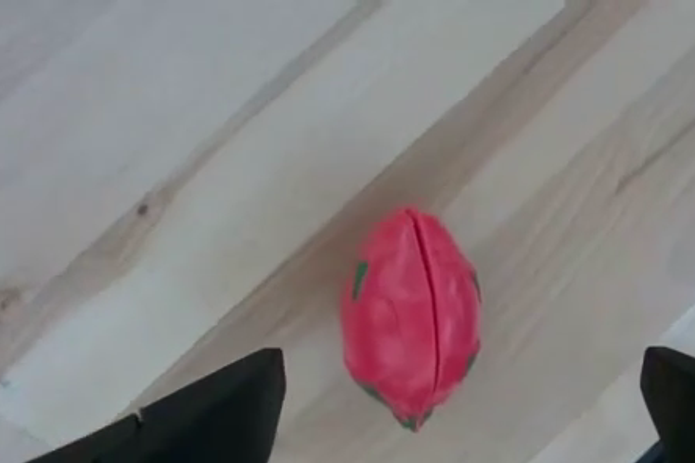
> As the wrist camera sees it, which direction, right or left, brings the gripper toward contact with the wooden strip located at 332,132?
left
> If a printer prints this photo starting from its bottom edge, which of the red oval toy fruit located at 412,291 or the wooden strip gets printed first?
the red oval toy fruit
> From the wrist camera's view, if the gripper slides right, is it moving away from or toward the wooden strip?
away from
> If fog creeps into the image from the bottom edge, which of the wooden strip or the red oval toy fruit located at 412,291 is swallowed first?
the red oval toy fruit
